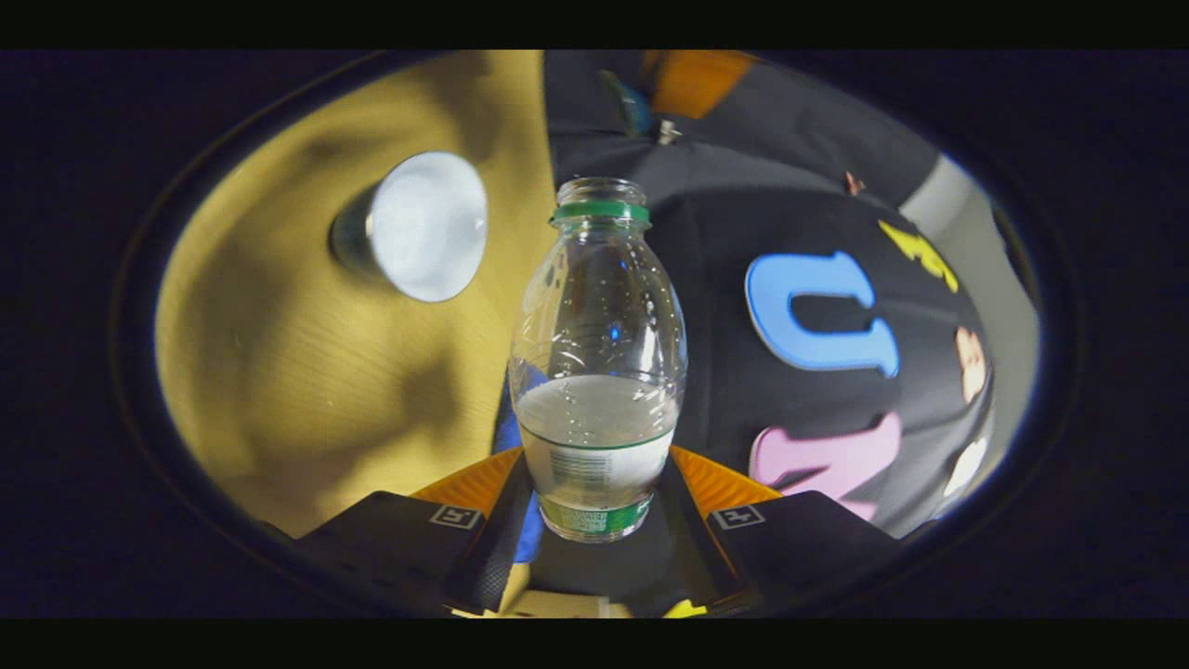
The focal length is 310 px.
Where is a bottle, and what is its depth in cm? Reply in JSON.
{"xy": [596, 365], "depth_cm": 9.1}
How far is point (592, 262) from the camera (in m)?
0.092
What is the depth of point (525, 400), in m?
0.103
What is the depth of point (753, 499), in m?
0.087
